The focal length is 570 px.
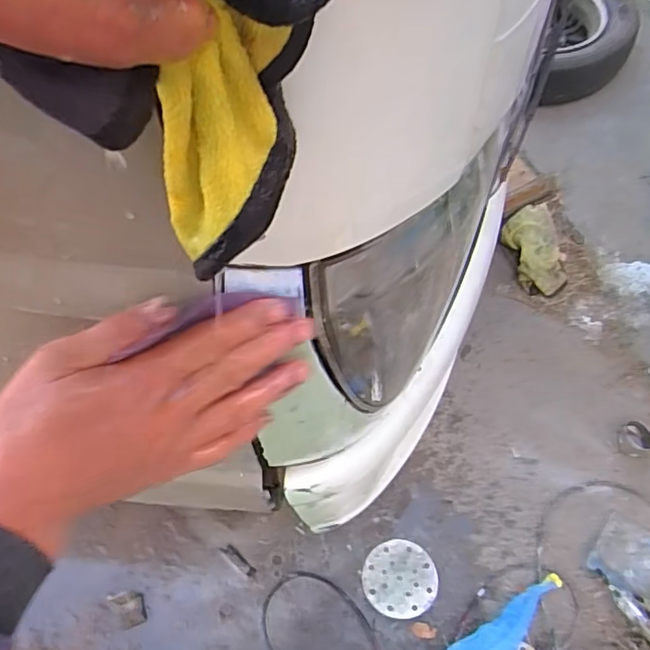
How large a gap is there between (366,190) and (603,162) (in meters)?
1.48

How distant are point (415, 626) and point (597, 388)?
632 millimetres

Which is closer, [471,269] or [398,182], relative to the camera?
[398,182]

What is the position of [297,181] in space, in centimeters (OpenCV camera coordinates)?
(-1.3, -7.0, 27.8)

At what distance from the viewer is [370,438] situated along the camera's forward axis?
26.67 inches

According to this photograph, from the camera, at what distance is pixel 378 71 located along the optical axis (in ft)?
0.83

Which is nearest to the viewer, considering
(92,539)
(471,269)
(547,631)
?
(471,269)

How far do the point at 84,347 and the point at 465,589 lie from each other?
1.00m

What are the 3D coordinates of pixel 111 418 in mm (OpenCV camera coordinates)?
(-117, 51, 314)

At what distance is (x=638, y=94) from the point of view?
1.66 m

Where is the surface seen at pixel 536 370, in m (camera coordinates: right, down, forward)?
(0.478, 0.102, 1.302)

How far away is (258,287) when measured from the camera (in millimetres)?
338

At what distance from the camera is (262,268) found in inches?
13.07

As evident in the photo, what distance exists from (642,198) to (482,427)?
0.75m

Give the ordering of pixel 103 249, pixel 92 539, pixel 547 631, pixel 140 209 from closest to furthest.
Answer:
pixel 140 209 → pixel 103 249 → pixel 547 631 → pixel 92 539

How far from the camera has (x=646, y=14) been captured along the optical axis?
5.746 feet

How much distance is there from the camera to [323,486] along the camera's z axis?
26.24 inches

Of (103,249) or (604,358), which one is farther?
(604,358)

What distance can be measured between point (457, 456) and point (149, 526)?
657 mm

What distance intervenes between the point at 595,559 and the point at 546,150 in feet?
3.40

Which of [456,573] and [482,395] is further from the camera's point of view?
[482,395]

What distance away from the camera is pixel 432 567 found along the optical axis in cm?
111.0

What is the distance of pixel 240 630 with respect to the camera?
1.08 metres
